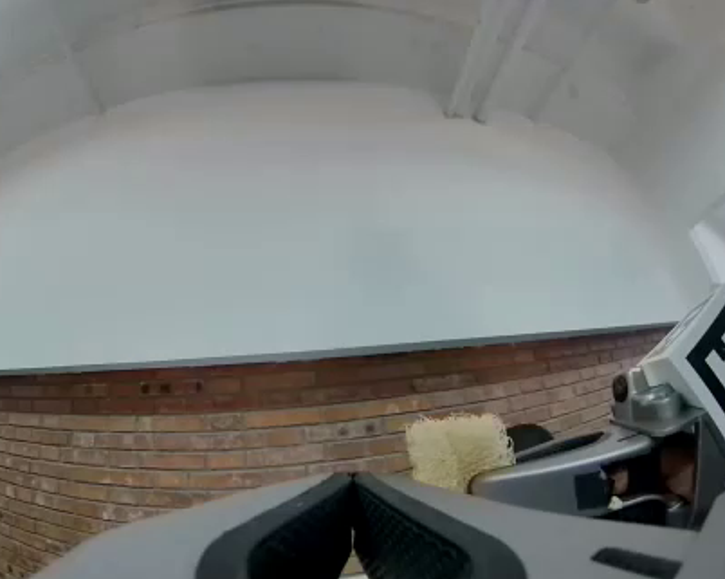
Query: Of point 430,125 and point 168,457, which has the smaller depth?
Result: point 168,457
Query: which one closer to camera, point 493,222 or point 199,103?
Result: point 493,222
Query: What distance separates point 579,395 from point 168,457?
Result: 1.562 metres
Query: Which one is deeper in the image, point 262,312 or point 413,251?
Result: point 413,251
